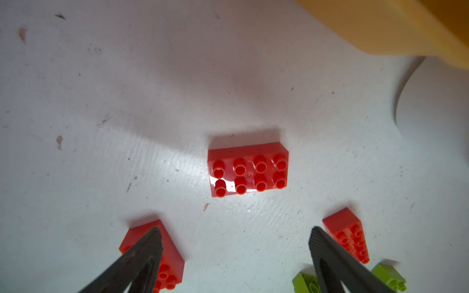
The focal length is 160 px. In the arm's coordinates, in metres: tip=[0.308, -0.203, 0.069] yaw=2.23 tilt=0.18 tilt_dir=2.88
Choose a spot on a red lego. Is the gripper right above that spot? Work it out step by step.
Red lego: pixel (250, 168)
Going straight down, the gripper lands at: (227, 194)
Offset right in the image ~ 0.018 m
Offset up in the image ~ 0.019 m
Image right, in the arm's axes = (cos(yaw), sin(yaw)) = (cos(2.23), sin(2.23)) = (-0.612, 0.790)
Image up, in the arm's axes = (-sin(yaw), cos(yaw)) = (-0.790, -0.612)
Move = offset right * image right + offset up * image up = 0.018 * (-0.612, 0.790) + 0.019 * (-0.790, -0.612) = (-0.026, 0.003) m
Target = tip + move = (0.308, -0.203) + (-0.026, 0.003) = (0.282, -0.200) m
Length of the move = sqrt((-0.026)**2 + 0.003**2) = 0.026 m
Lined up (within 0.02 m)? 0.026 >= 0.02, so no
